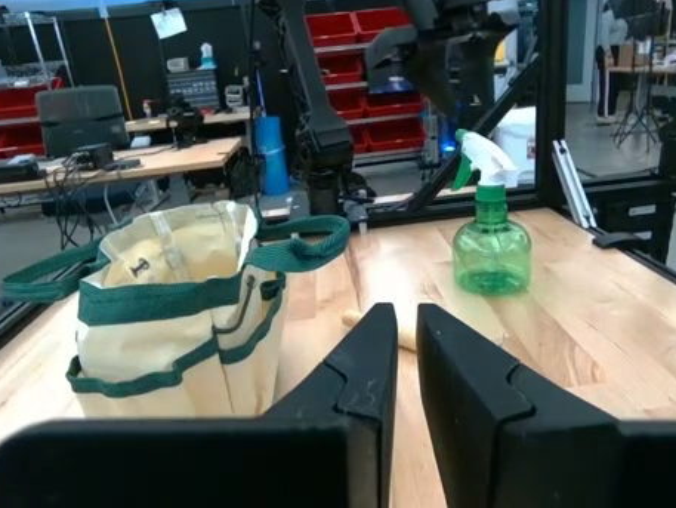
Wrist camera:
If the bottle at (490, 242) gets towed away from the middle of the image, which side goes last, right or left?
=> left
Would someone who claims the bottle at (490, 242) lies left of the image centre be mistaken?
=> yes
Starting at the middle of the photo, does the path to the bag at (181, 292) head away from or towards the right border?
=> away from
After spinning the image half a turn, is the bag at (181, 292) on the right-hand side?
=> yes
